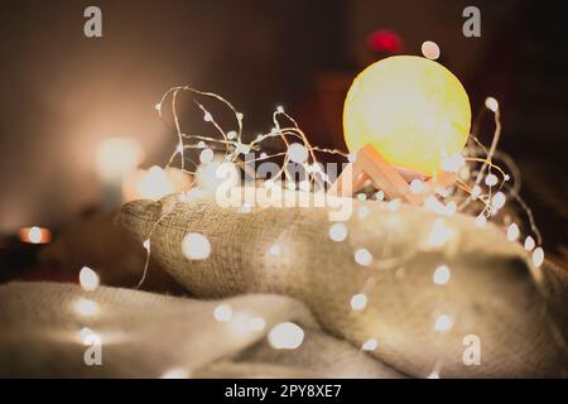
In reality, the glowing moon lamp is 5 in wide.
